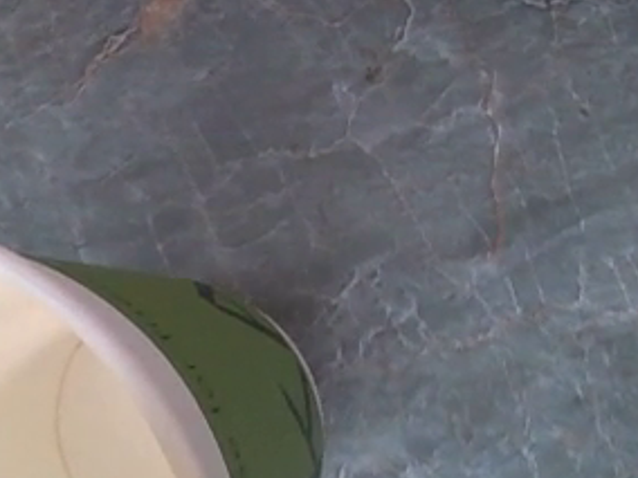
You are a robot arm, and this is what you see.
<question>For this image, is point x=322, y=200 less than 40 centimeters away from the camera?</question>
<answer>Yes.</answer>
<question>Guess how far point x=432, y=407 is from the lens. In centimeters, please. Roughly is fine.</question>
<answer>21 centimeters.</answer>
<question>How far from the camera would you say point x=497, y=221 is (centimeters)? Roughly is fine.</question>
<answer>20 centimeters.</answer>
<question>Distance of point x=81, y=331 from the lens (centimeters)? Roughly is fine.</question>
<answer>9 centimeters.</answer>
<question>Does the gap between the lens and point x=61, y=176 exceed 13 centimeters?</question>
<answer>Yes.</answer>
